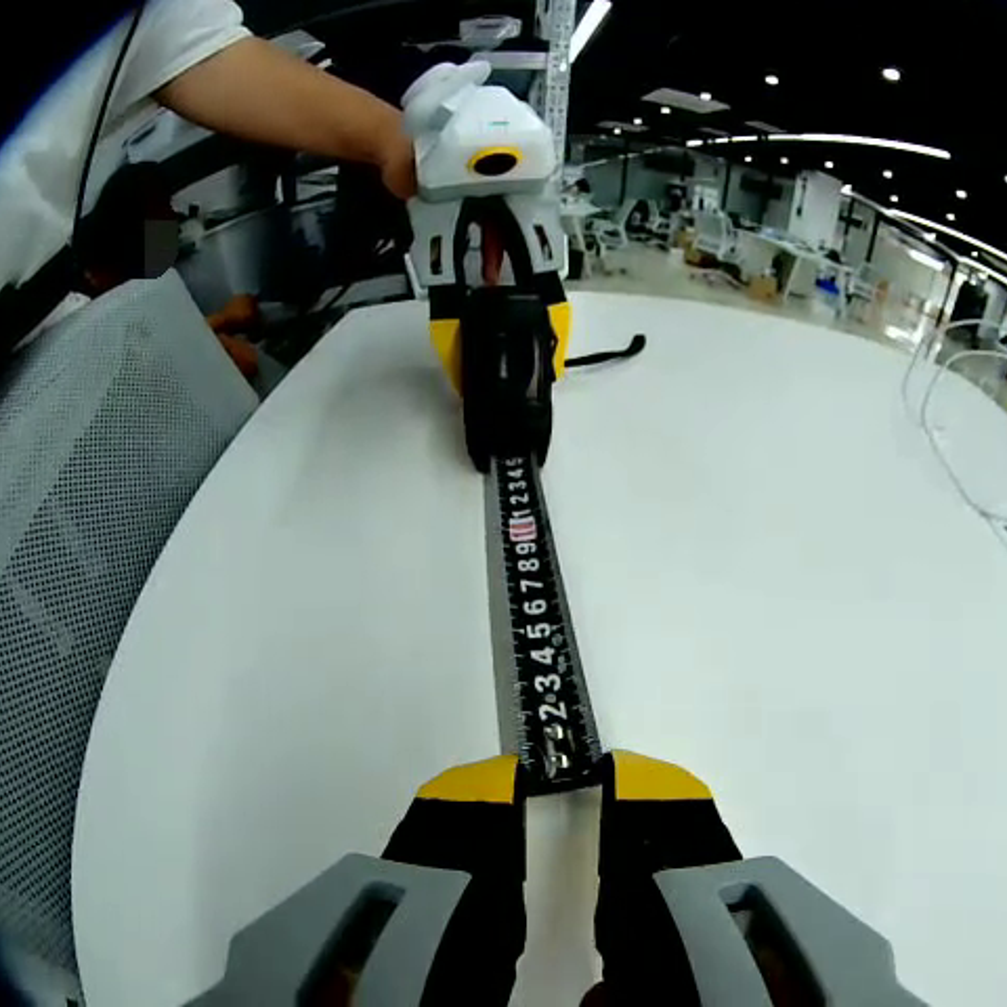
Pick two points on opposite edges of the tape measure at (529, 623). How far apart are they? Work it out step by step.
True size ≈ 2.8 cm
Endpoints: (494, 632), (570, 614)
Size in pixels = √((570 − 494)² + (632 − 614)²) = 78 px
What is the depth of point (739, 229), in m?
3.736
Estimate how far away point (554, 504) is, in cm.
21.6
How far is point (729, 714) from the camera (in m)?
0.141
